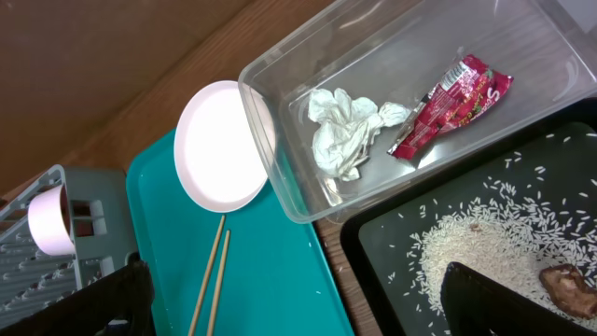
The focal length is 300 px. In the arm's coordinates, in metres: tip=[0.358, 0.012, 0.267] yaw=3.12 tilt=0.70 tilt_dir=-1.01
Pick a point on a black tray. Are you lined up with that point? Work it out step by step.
Black tray: pixel (576, 117)
Where the gripper would land if it went straight down: (398, 228)
Gap right in the picture ≈ 0.165 m
Gap up in the picture ≈ 0.107 m
Picture right, in the arm's axes = (cos(yaw), sin(yaw)) = (cos(3.12), sin(3.12)) = (-1.000, 0.022)
Picture up, in the arm's axes = (-sin(yaw), cos(yaw)) = (-0.022, -1.000)
Move = gap right × picture right + gap up × picture up = 0.165 × (-1.000, 0.022) + 0.107 × (-0.022, -1.000) = (-0.167, -0.103) m
Target = tip + move = (0.358, 0.012) + (-0.167, -0.103) = (0.191, -0.091) m
Length of the move = √((-0.167)² + (-0.103)²) = 0.196 m
Lined up (within 0.02 m)? 0.196 ≥ 0.02, so no
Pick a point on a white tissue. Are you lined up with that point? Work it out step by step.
White tissue: pixel (351, 120)
Where the gripper would land if it went straight down: (398, 228)
Gap right in the picture ≈ -0.046 m
Gap up in the picture ≈ 0.125 m
Picture right, in the arm's axes = (cos(yaw), sin(yaw)) = (cos(3.12), sin(3.12)) = (-1.000, 0.022)
Picture up, in the arm's axes = (-sin(yaw), cos(yaw)) = (-0.022, -1.000)
Move = gap right × picture right + gap up × picture up = -0.046 × (-1.000, 0.022) + 0.125 × (-0.022, -1.000) = (0.043, -0.126) m
Target = tip + move = (0.358, 0.012) + (0.043, -0.126) = (0.401, -0.114) m
Length of the move = √(0.043² + (-0.126)²) = 0.133 m
Lined up (within 0.02 m)? 0.133 ≥ 0.02, so no
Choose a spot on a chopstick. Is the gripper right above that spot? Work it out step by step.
Chopstick: pixel (218, 234)
Where the gripper would land if it went straight down: (398, 228)
Gap right in the picture ≈ -0.251 m
Gap up in the picture ≈ -0.016 m
Picture right, in the arm's axes = (cos(yaw), sin(yaw)) = (cos(3.12), sin(3.12)) = (-1.000, 0.022)
Picture up, in the arm's axes = (-sin(yaw), cos(yaw)) = (-0.022, -1.000)
Move = gap right × picture right + gap up × picture up = -0.251 × (-1.000, 0.022) + (-0.016) × (-0.022, -1.000) = (0.251, 0.010) m
Target = tip + move = (0.358, 0.012) + (0.251, 0.010) = (0.609, 0.022) m
Length of the move = √(0.251² + 0.010²) = 0.251 m
Lined up (within 0.02 m)? 0.251 ≥ 0.02, so no
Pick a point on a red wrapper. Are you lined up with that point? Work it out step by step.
Red wrapper: pixel (471, 87)
Where the gripper would land if it went straight down: (398, 228)
Gap right in the picture ≈ 0.082 m
Gap up in the picture ≈ 0.148 m
Picture right, in the arm's axes = (cos(yaw), sin(yaw)) = (cos(3.12), sin(3.12)) = (-1.000, 0.022)
Picture up, in the arm's axes = (-sin(yaw), cos(yaw)) = (-0.022, -1.000)
Move = gap right × picture right + gap up × picture up = 0.082 × (-1.000, 0.022) + 0.148 × (-0.022, -1.000) = (-0.085, -0.146) m
Target = tip + move = (0.358, 0.012) + (-0.085, -0.146) = (0.273, -0.134) m
Length of the move = √((-0.085)² + (-0.146)²) = 0.169 m
Lined up (within 0.02 m)? 0.169 ≥ 0.02, so no
